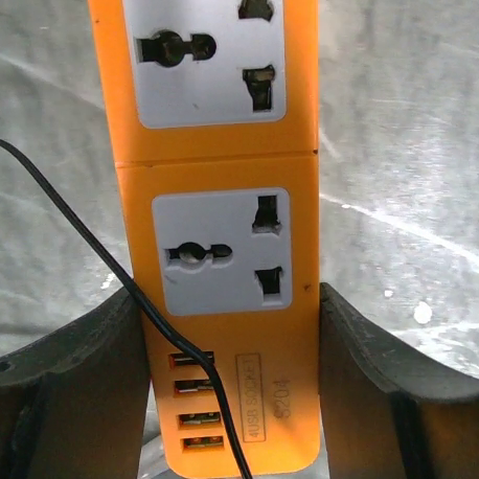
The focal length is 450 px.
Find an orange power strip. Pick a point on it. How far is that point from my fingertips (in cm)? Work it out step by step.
Where the fingertips would meet: pixel (239, 288), depth ≈ 14.9 cm
Orange power strip: pixel (208, 44), depth ≈ 9.8 cm
Ahead = object depth − fingertip depth = 9.8 − 14.9 = -5.1 cm
Right of the fingertips ≈ -0.5 cm
Down from the fingertips ≈ -5.9 cm
Distance = √(ahead² + right² + down²) = √((-5.1)² + (-0.5)² + (-5.9)²) = 7.8 cm
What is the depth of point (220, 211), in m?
0.111
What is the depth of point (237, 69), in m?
0.099
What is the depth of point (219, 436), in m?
0.139
